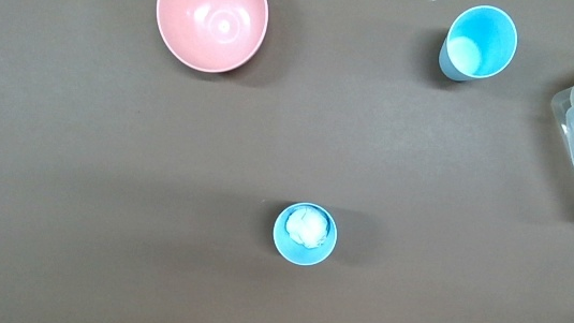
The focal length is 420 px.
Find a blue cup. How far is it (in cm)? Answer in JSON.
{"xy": [481, 44], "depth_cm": 52.1}
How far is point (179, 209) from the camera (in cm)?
58.8
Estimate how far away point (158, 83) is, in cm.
56.0
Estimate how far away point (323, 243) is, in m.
0.566
